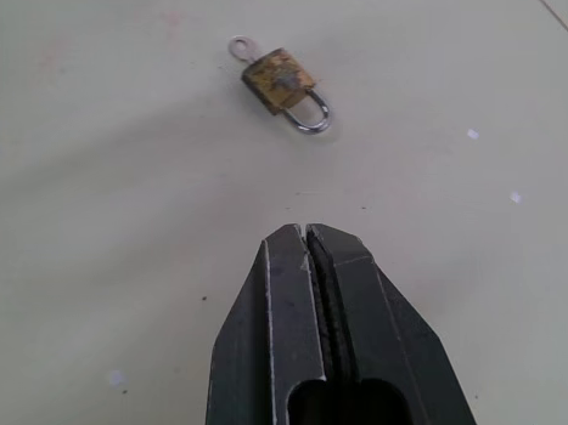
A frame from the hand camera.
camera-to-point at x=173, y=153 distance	188 millimetres
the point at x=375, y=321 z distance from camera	66 millimetres
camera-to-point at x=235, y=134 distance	198 millimetres
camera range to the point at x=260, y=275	75 millimetres
